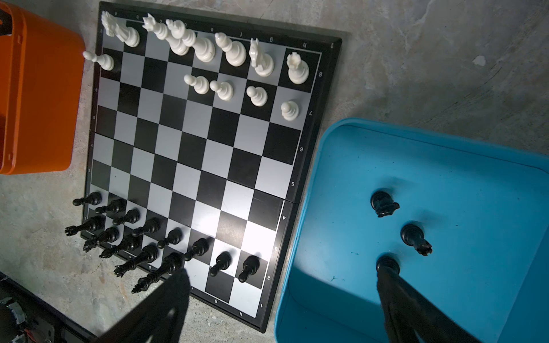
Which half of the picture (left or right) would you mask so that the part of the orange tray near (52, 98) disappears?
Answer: Left.
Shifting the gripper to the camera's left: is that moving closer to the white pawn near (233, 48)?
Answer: Yes.
